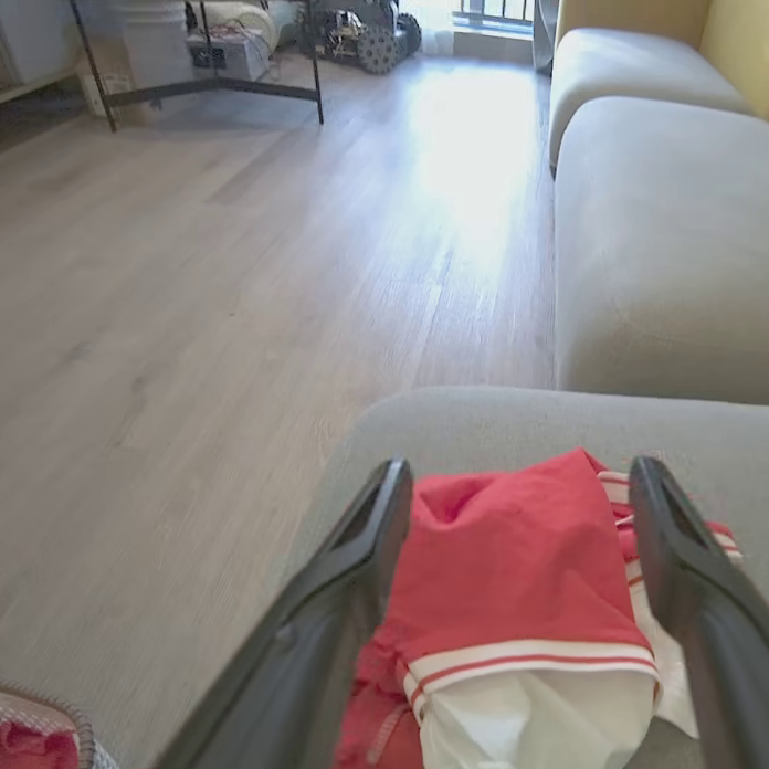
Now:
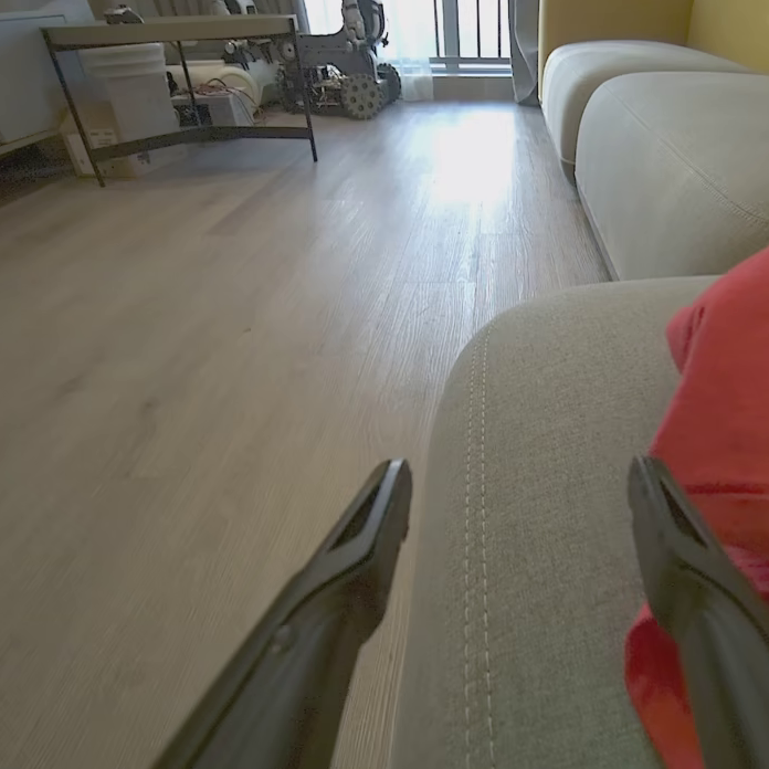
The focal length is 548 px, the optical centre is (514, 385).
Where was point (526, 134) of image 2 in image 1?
[534, 110]
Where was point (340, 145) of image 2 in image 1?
[350, 105]
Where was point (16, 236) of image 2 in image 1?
[32, 182]
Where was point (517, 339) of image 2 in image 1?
[373, 442]
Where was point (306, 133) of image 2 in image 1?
[314, 94]
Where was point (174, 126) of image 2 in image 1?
[187, 74]
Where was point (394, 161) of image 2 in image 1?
[400, 130]
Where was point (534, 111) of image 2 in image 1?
[547, 84]
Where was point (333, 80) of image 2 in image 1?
[351, 28]
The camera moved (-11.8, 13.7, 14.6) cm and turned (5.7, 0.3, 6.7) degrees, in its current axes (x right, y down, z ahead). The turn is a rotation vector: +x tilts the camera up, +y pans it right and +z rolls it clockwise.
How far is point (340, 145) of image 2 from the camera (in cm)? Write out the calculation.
Same point in image 1: (350, 105)
Lens distortion: small
With the camera's turn undone = (350, 105) rotated by (-5.7, -0.3, -6.7) degrees = (327, 190)
Shift in y = 190 - 145 = 45 px
Pixels from centre = 190 - 385 = -195 px
Depth = (focal length · move down - pixels from centre · move ahead) / shift = (548 · 13.7 - (-195) · 14.6) / 45 = (7507.6 - (-2847)) / 45 = 10354.6 / 45 = 230.1 cm
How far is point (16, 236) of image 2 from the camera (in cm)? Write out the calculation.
Same point in image 1: (32, 182)
Lens distortion: too large to triangulate
Estimated depth ≈ 145.5 cm
